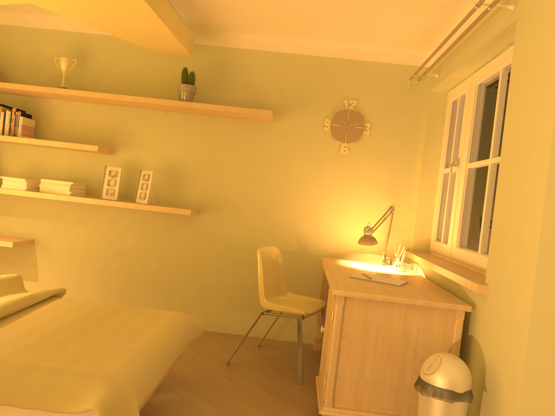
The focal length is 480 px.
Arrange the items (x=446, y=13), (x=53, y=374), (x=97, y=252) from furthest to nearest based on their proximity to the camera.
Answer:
(x=97, y=252), (x=446, y=13), (x=53, y=374)

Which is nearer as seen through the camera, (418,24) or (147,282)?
(418,24)

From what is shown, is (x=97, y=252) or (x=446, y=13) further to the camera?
(x=97, y=252)

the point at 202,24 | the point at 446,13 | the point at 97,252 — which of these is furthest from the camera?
the point at 97,252

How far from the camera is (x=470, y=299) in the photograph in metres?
2.45

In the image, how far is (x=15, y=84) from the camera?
11.9ft

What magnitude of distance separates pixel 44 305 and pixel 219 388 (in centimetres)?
107

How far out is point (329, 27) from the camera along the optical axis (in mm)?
3460

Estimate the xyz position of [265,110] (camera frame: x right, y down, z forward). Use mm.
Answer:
(-90, -724, 3559)

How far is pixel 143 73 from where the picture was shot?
3.90 meters

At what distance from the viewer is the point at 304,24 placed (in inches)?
136

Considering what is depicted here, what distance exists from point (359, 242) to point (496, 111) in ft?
4.02

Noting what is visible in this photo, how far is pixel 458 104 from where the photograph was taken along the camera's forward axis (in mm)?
3460

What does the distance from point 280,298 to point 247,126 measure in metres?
1.39

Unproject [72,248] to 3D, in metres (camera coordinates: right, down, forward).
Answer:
(-1.68, 0.34, 3.95)

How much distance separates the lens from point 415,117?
3805 millimetres

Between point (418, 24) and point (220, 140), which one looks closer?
point (418, 24)

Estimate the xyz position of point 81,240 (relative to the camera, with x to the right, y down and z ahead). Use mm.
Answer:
(-1611, 264, 3941)

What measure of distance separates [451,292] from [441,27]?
1.77 m

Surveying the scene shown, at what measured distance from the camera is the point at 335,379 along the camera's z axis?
94.7 inches

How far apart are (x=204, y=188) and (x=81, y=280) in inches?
49.9

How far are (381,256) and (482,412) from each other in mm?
1764

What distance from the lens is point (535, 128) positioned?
6.42 feet
